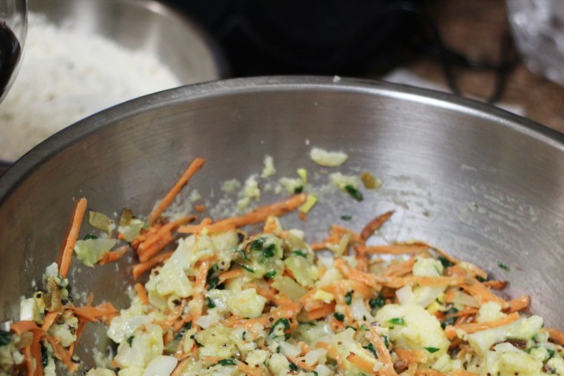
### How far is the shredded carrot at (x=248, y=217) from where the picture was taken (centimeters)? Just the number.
56.2

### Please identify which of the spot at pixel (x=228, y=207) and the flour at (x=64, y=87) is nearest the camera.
spot at pixel (x=228, y=207)

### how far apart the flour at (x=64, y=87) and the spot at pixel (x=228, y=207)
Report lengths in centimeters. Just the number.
15.6

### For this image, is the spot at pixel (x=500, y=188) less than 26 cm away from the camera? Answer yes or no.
no

